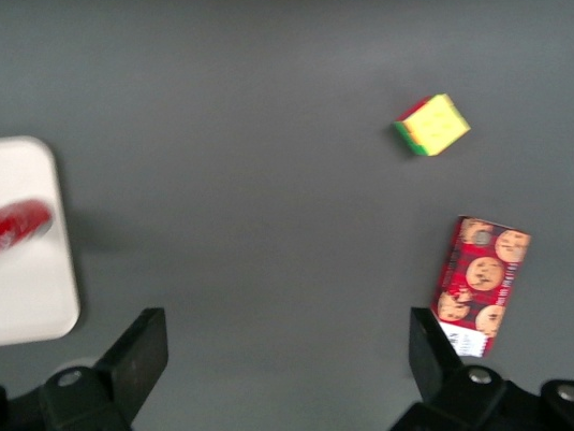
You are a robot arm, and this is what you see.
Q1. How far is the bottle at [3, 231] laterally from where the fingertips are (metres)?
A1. 0.330 metres left

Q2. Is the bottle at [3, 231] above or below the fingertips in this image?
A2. Above

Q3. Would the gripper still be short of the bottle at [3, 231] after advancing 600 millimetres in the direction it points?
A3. No

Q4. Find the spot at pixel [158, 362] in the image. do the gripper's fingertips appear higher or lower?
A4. Higher

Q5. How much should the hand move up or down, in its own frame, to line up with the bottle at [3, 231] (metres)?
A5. 0.049 metres down

